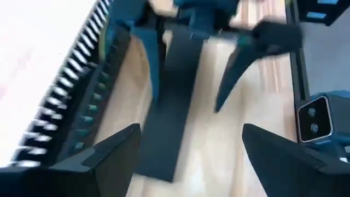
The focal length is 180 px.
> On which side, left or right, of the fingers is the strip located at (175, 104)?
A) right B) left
B) left
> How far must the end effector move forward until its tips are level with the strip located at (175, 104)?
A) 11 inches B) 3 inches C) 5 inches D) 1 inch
C) 5 inches
